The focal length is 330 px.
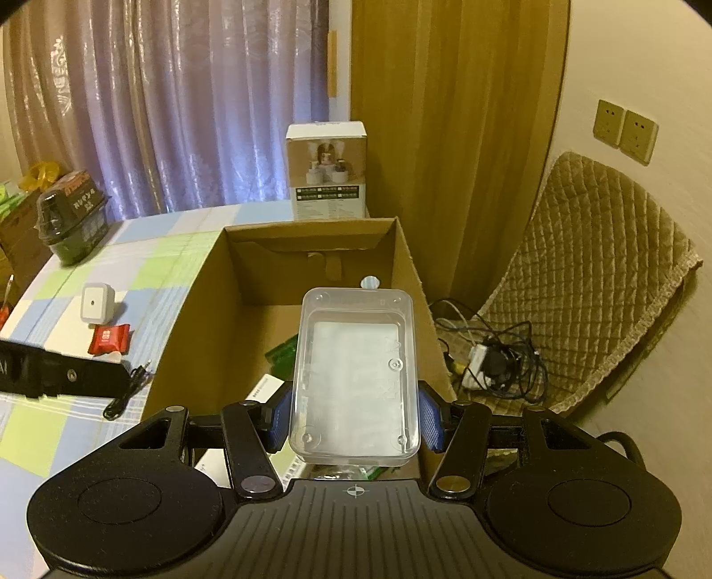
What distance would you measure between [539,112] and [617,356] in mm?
571

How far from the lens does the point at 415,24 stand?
465mm

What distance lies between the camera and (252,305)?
0.45 metres

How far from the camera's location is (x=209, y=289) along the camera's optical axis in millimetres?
330

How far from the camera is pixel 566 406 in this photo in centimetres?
55.4

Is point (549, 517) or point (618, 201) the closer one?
point (549, 517)

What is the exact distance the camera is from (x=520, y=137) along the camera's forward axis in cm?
64.8

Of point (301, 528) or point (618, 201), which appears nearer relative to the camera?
point (301, 528)

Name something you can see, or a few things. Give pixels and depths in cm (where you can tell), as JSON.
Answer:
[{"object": "purple curtain", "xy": [178, 112], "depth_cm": 116.2}, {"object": "clear plastic case", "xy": [356, 374]}]

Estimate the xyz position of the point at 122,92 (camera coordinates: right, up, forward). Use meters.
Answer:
(-1.036, 0.966, 0.976)

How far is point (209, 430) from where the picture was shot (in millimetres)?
83

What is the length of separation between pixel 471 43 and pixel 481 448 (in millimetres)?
746

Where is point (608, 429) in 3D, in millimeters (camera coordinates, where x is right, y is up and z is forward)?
(555, -263, 538)

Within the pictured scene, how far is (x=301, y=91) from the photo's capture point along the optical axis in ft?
3.95

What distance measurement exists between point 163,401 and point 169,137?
4.960 ft

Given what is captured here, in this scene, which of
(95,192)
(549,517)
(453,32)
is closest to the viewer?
(549,517)

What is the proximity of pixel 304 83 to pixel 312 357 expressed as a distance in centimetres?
144.1

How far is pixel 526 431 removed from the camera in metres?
0.07
